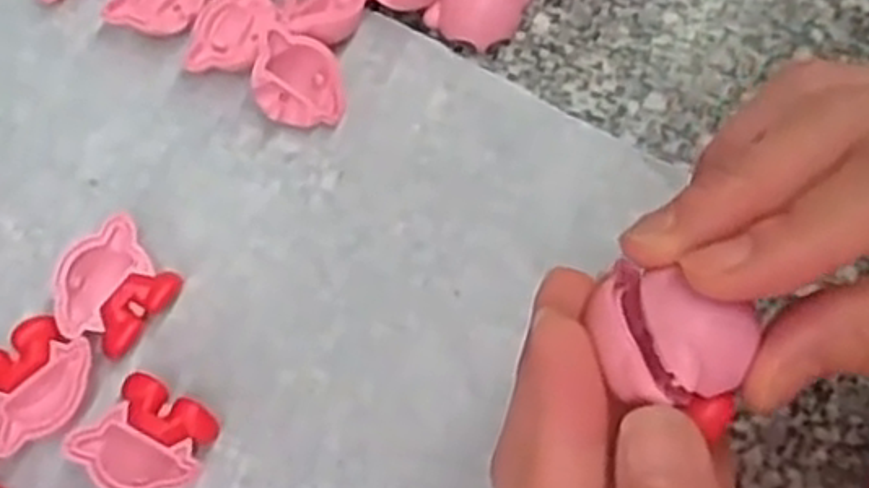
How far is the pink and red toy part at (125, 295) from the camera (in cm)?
32.0
